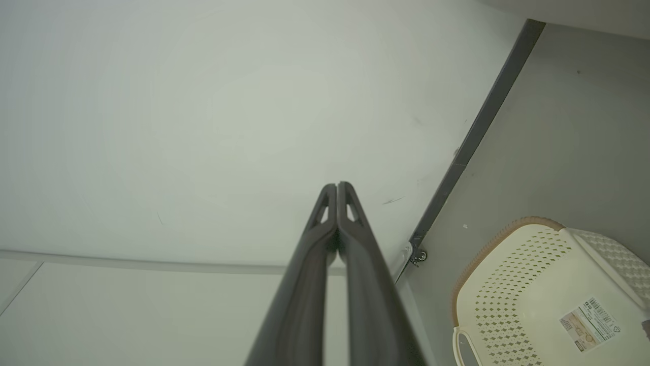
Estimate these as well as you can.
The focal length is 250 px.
[INFO] the spot at (54, 68) z-depth: 46.2cm
[INFO] measured depth of the spot at (241, 287): 81.9cm
[INFO] the spot at (82, 338) z-depth: 62.4cm
[INFO] estimated depth of the spot at (283, 153): 62.3cm
[INFO] closer to camera (the spot at (74, 68) vs the spot at (236, 341)): The spot at (74, 68)
